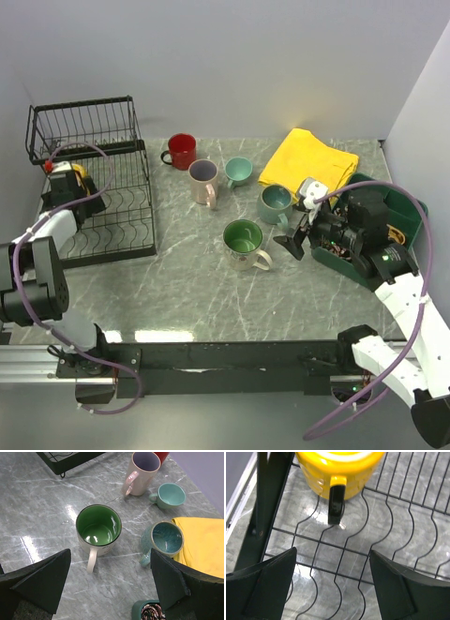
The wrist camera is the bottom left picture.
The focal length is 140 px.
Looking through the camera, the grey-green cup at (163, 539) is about 43 centimetres away.
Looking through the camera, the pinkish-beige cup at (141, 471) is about 38 centimetres away.
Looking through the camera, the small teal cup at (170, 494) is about 47 centimetres away.
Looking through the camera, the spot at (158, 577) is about 12 centimetres away.
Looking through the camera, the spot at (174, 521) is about 46 centimetres away.
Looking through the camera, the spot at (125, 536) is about 42 centimetres away.
